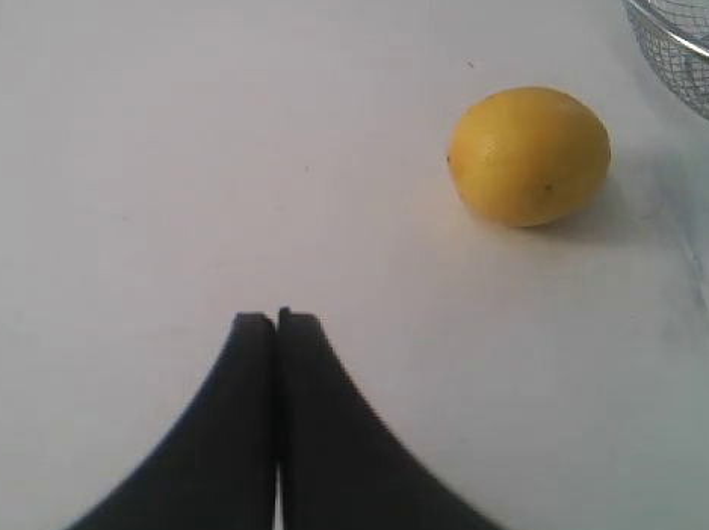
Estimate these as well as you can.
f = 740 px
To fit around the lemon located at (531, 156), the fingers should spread 6 cm.
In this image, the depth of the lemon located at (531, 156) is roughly 27 cm.
